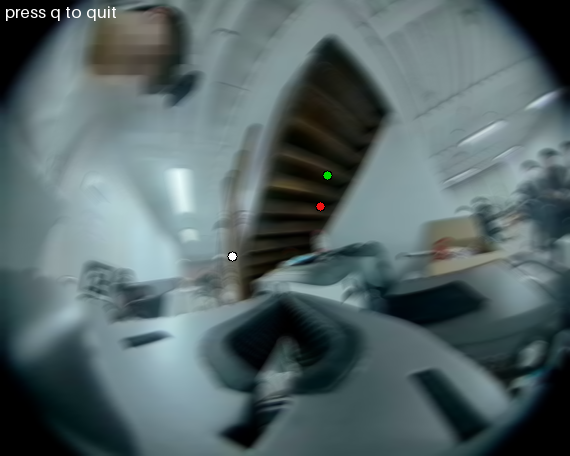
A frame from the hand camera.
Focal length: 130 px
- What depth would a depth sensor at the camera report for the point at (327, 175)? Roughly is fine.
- The z-distance from the camera to the point at (327, 175) is 1.4 m.
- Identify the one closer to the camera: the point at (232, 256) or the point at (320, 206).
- Between the point at (232, 256) and the point at (320, 206), the lens is nearest to the point at (232, 256).
